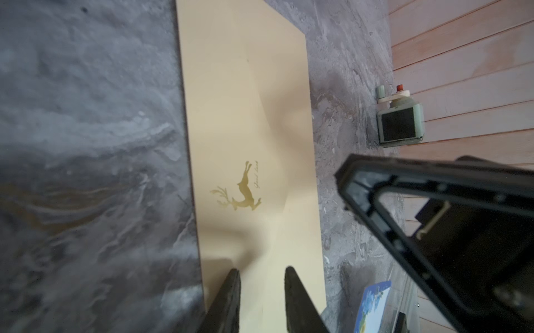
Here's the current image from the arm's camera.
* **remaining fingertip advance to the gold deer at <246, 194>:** 25 mm
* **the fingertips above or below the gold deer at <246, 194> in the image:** below
